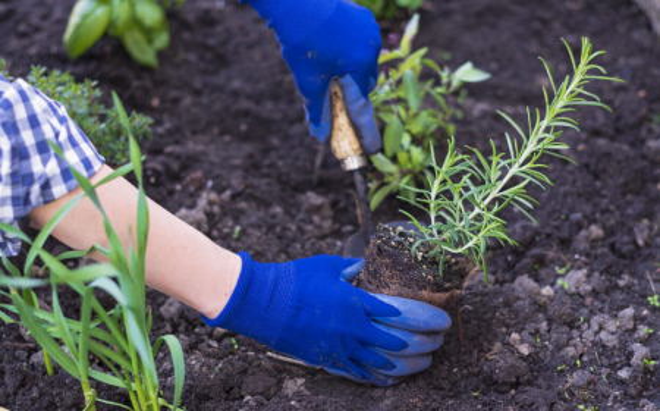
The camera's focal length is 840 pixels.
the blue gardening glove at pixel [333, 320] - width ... 0.103 m
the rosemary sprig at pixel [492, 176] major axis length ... 0.246 m
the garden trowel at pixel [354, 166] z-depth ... 0.907 m
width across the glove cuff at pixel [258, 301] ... 0.073 m
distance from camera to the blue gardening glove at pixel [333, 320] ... 0.780 m
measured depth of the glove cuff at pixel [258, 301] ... 0.781 m
